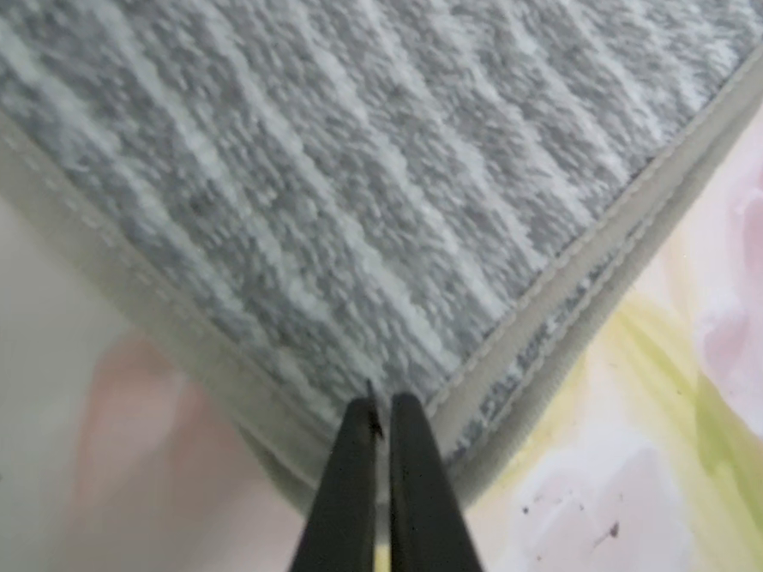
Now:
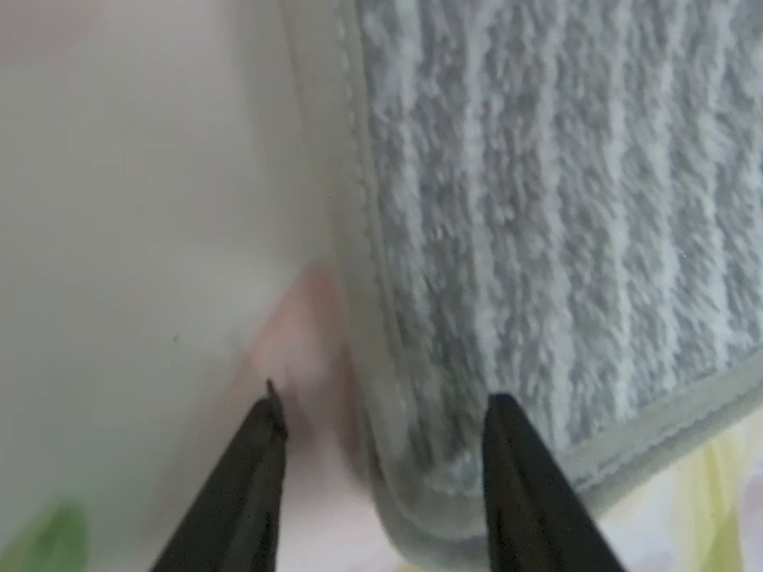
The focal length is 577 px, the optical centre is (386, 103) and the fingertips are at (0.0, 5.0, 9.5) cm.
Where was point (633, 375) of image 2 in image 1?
[487, 272]
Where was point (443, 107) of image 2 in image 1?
[153, 135]
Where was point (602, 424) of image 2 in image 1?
[483, 329]
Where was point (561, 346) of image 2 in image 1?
[385, 281]
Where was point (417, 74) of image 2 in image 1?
[99, 120]
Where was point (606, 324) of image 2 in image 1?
[420, 241]
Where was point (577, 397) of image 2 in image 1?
[435, 317]
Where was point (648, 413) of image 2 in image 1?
[535, 297]
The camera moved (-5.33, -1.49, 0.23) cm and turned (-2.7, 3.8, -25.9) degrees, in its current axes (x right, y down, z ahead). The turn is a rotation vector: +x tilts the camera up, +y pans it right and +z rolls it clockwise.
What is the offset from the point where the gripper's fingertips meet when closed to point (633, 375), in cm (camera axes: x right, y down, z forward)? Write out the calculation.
In image 1: (487, 272)
Lens distortion: small
Corrected for the turn = (487, 272) rotated by (2.7, -3.8, 25.9) degrees = (372, 261)
Disparity in x = 372 - 633 = -261 px
Pixels from centre = 372 - 386 = -14 px
Depth = (focal length × move right - pixels from centre × move ahead) / disparity = (577 × (-5.33) - (-14) × 0.23) / (-261) = (-3075.41 - (-3.22)) / (-261) = -3072.19 / (-261) = 11.8 cm
Right of the camera ≈ 5.1 cm
Down from the camera ≈ 5.2 cm
Offset = (right, down, depth) - fingertips = (5.1, 5.2, 11.8) - (0.0, 5.0, 9.5) = (5.1, 0.2, 2.3) cm
Would closing now pinch that exact spot? no
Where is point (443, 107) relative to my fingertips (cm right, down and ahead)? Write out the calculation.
In image 1: (153, 135)
Lens distortion: small
Corrected for the turn = (153, 135) rotated by (2.7, -3.8, 25.9) degrees = (124, -8)
Disparity in x = 124 - 443 = -319 px
Pixels from centre = 124 - 386 = -262 px
Depth = (focal length × move right - pixels from centre × move ahead) / disparity = (577 × (-5.33) - (-262) × 0.23) / (-319) = (-3075.41 - (-60.26)) / (-319) = -3015.15 / (-319) = 9.5 cm
Right of the camera = (x - centre x) × depth / focal length = (443 - 386) × 9.5 / 577 = 0.9 cm
Down from the camera = (y - centre y) × depth / focal length = (107 - 103) × 9.5 / 577 = 0.1 cm
Offset = (right, down, depth) - fingertips = (0.9, 0.1, 9.5) - (0.0, 5.0, 9.5) = (0.9, -4.9, 0.0) cm
Would closing now pinch that exact spot? no
